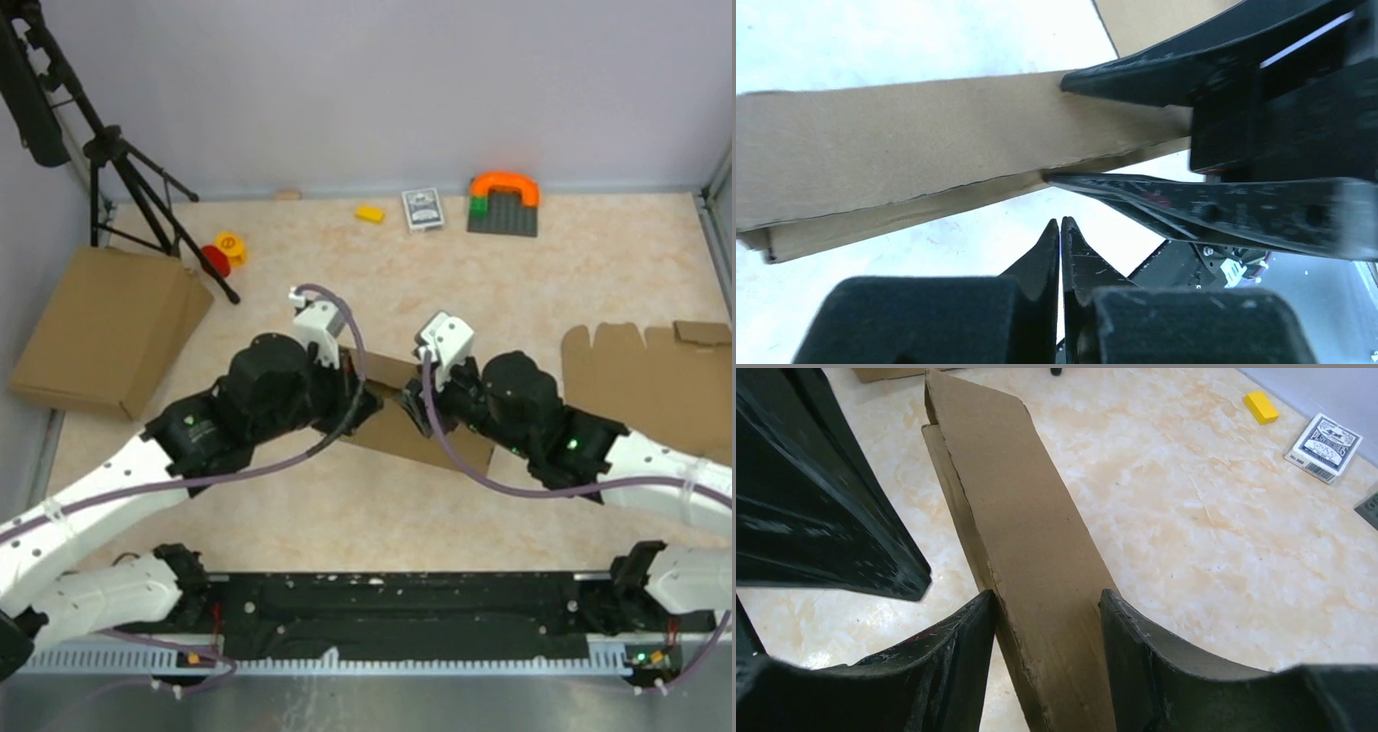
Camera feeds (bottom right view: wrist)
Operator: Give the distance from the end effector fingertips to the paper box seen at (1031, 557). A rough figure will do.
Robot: I'd put it at 0.02 metres.
